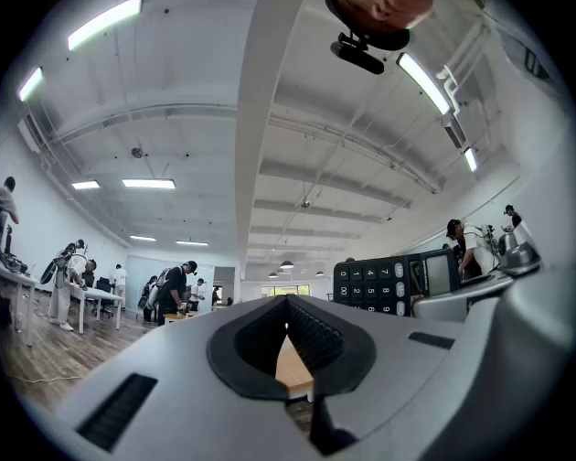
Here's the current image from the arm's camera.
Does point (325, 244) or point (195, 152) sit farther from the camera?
point (325, 244)
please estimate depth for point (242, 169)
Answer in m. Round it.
1.1 metres
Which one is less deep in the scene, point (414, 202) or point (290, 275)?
point (414, 202)
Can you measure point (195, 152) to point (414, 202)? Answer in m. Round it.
7.4 metres
